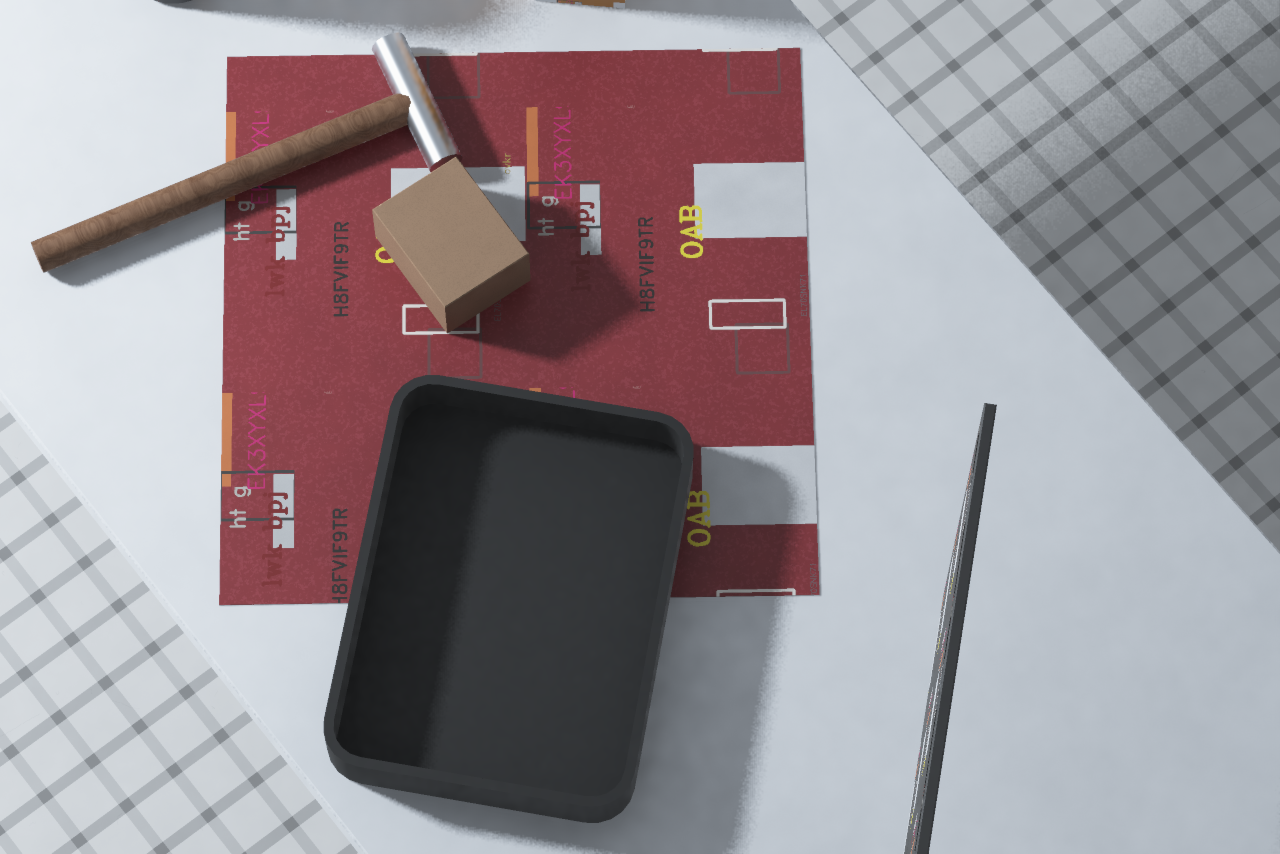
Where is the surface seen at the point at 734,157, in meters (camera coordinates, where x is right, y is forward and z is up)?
(0.071, 3.386, 0.203)

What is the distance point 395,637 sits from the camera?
3247 mm

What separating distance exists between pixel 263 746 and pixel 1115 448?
925 mm

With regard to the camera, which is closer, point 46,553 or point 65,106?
point 65,106

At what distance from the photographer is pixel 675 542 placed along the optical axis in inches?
127.21

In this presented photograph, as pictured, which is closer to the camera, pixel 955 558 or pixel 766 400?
pixel 955 558

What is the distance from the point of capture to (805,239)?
3362 mm

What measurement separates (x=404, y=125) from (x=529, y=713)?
1.539 ft

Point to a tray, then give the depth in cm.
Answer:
(510, 599), 325.8 cm

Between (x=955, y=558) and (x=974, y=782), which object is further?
(x=974, y=782)

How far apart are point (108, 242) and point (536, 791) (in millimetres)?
537

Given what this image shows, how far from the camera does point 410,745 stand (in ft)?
10.558

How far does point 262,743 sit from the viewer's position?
12.743 feet

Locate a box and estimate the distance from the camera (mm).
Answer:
(451, 244), 3303 mm

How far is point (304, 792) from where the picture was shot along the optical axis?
3869mm

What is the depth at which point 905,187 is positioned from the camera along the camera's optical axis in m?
3.379

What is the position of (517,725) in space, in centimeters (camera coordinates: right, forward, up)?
(-8.8, 322.4, -21.4)

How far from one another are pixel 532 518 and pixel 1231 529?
20.07 inches

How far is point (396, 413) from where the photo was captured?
3.265 metres
